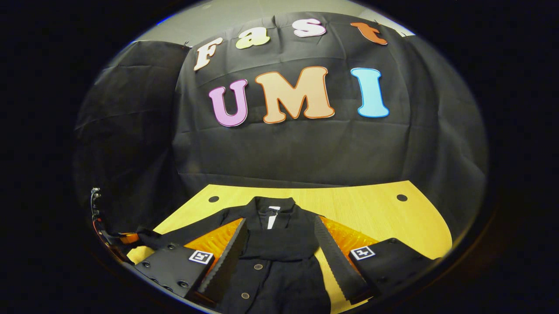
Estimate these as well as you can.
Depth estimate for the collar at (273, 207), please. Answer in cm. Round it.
Somewhere near 53 centimeters.
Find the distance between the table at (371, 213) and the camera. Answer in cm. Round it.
Close to 40 centimeters.
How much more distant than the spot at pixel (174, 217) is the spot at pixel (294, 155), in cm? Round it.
28 centimeters, approximately.
